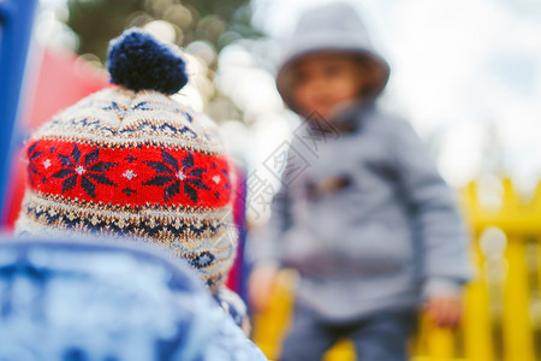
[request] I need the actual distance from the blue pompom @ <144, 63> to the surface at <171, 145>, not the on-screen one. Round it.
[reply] 4 inches
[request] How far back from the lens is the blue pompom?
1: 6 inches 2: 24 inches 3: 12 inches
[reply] 2: 24 inches
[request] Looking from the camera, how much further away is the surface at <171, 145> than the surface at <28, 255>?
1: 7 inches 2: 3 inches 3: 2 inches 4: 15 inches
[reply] 1: 7 inches
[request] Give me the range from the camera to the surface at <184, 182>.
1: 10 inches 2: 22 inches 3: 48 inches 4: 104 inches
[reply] 2: 22 inches
